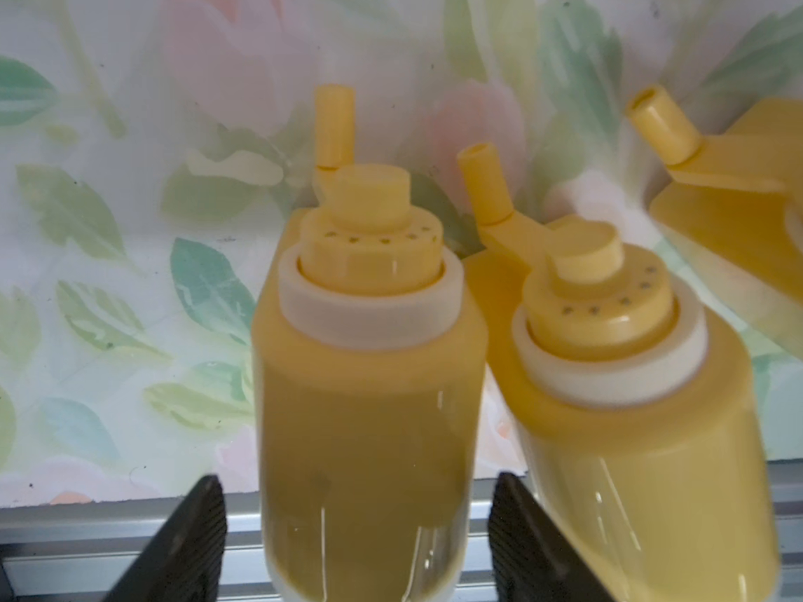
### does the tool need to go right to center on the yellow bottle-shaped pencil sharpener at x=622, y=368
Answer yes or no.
Yes.

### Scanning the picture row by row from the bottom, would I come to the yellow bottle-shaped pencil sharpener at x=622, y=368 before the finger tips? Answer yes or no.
No.

